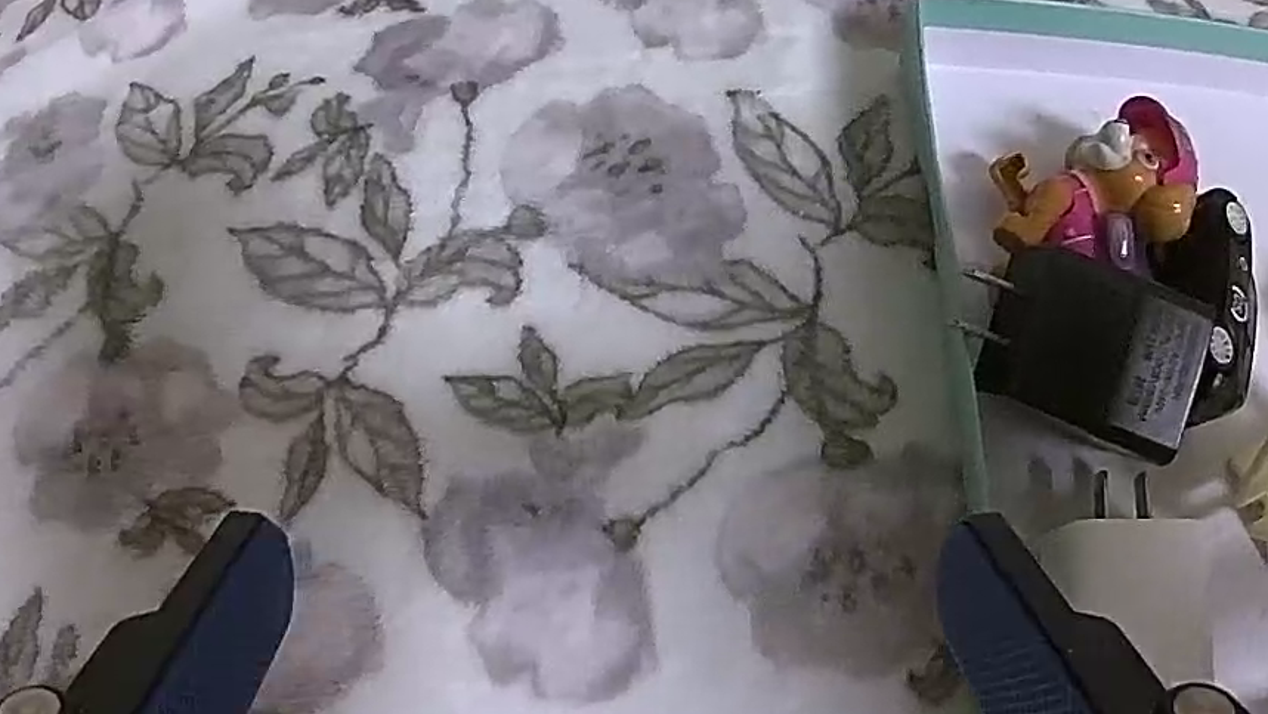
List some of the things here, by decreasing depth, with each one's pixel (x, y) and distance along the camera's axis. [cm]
small doll toy: [1125, 188], 21.9 cm
black power adapter: [1116, 358], 18.8 cm
white power adapter: [1149, 575], 17.2 cm

